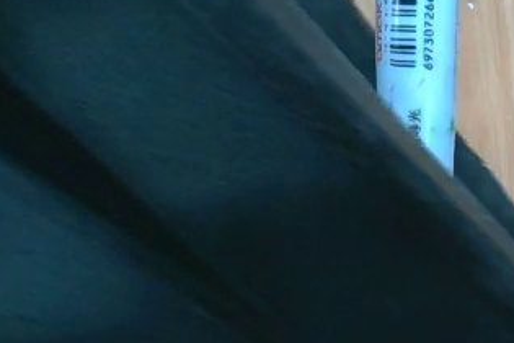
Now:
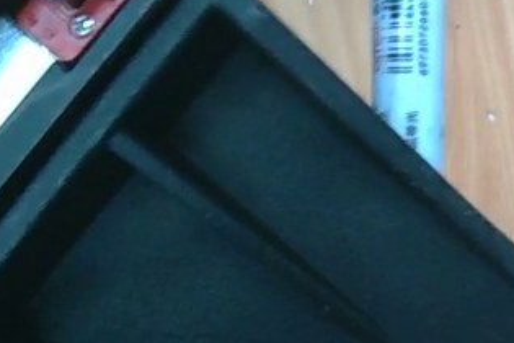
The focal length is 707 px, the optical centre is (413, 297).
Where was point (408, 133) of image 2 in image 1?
moved
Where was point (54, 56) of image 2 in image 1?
out of view
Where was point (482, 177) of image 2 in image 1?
[458, 70]
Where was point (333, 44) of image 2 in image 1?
out of view
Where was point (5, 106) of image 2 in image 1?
out of view
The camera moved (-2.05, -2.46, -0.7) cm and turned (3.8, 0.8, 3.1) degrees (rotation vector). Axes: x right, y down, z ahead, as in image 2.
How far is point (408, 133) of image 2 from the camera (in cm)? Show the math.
Same point in image 1: it moved, so can't triangulate
Estimated depth ~ 10.3 cm
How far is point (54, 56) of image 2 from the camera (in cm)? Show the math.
Same point in image 1: out of view, so can't triangulate
Estimated depth ~ 7.8 cm
